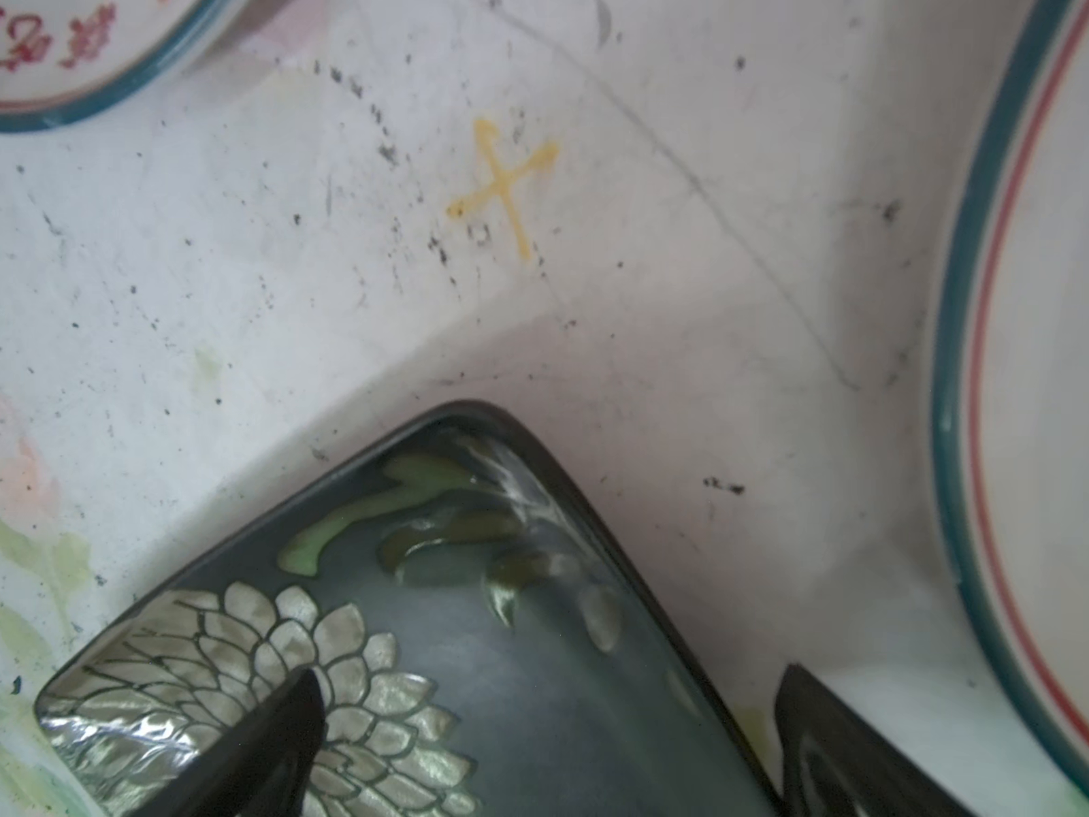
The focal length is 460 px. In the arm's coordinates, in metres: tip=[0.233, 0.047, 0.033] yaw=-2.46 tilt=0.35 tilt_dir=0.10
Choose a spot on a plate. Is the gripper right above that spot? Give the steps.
Plate: at (1070, 401)
Going straight down, the gripper lands at: (560, 643)
Offset right in the picture ≈ 0.087 m
Offset up in the picture ≈ 0.058 m
Picture right, in the arm's axes = (cos(yaw), sin(yaw)) = (cos(-2.46), sin(-2.46)) = (-0.777, -0.630)
Picture up, in the arm's axes = (-sin(yaw), cos(yaw)) = (0.630, -0.777)
Move = offset right × picture right + offset up × picture up = 0.087 × (-0.777, -0.630) + 0.058 × (0.630, -0.777) = (-0.031, -0.100) m
Target = tip + move = (0.233, 0.047) + (-0.031, -0.100) = (0.202, -0.053) m
Length of the move = √((-0.031)² + (-0.100)²) = 0.105 m
Lined up (within 0.02 m)? 0.105 ≥ 0.02, so no
